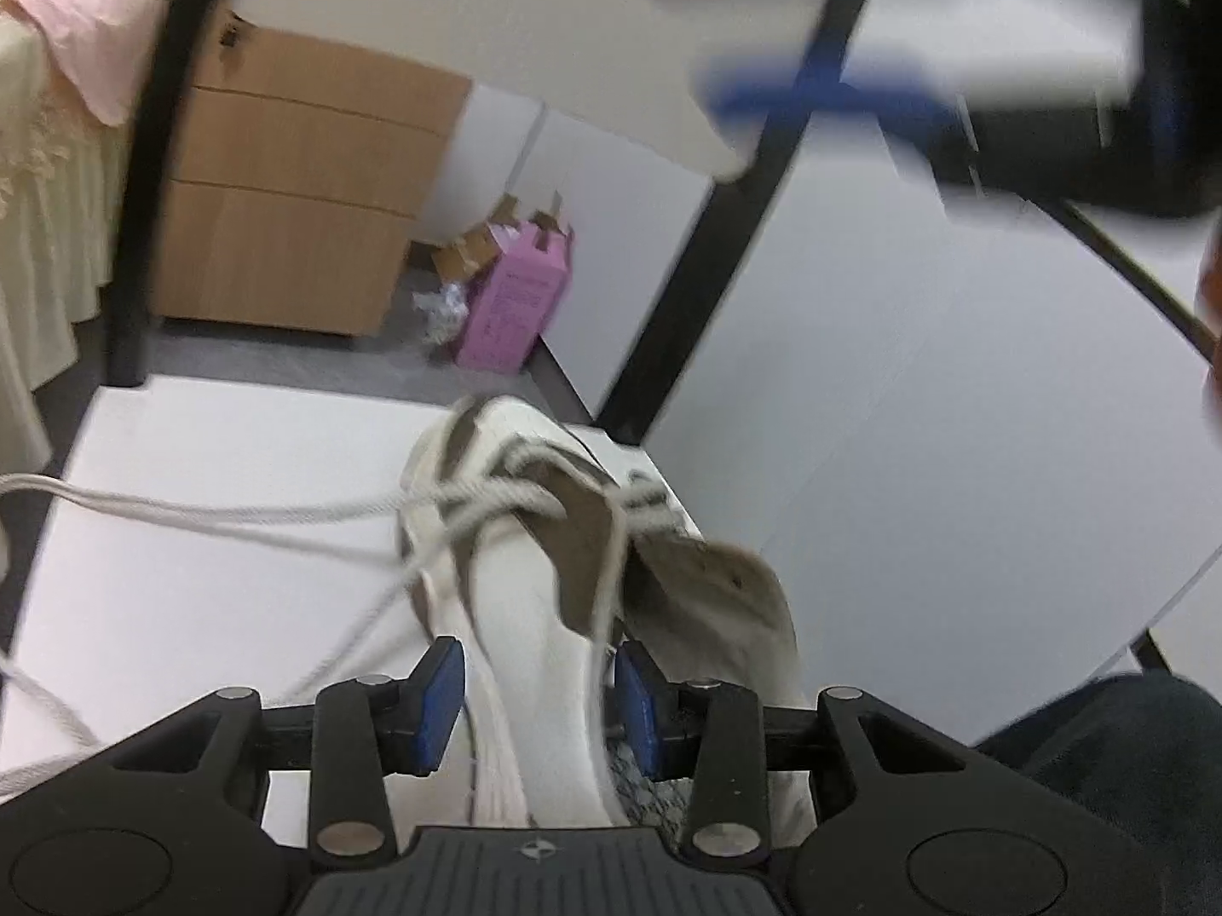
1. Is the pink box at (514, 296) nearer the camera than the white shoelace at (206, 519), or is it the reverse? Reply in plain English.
Between the pink box at (514, 296) and the white shoelace at (206, 519), the one closer to the camera is the white shoelace.
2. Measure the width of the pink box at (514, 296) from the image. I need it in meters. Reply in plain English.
Width-wise, the pink box at (514, 296) comes in at 0.159 m.
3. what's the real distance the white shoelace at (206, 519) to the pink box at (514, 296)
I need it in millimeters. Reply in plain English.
As the crow flies, the white shoelace at (206, 519) to the pink box at (514, 296) is 970 mm.
